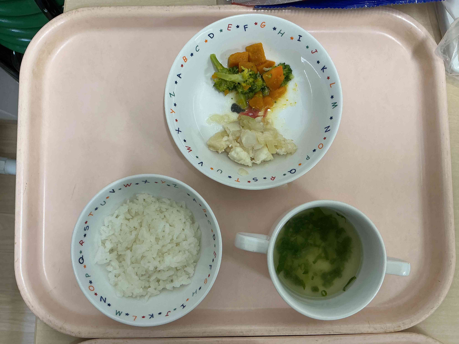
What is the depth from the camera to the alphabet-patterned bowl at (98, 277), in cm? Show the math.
Edges: (146, 173), (146, 326)
True span across the view ~ 12.8 cm
Span in the image = 326 - 173 = 153 px
Focal length ~ 380 px
Depth = focal length * true span / span in the image = 380 * 12.8 / 153 = 31.8 cm
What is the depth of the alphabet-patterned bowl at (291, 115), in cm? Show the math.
Edges: (165, 101), (342, 101)
True span across the view ~ 15.5 cm
Span in the image = 342 - 165 = 177 px
Depth = focal length * true span / span in the image = 380 * 15.5 / 177 = 33.3 cm
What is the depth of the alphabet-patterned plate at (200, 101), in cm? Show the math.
Edges: (164, 101), (341, 101)
True span across the view ~ 15.6 cm
Span in the image = 341 - 164 = 177 px
Depth = focal length * true span / span in the image = 380 * 15.6 / 177 = 33.5 cm
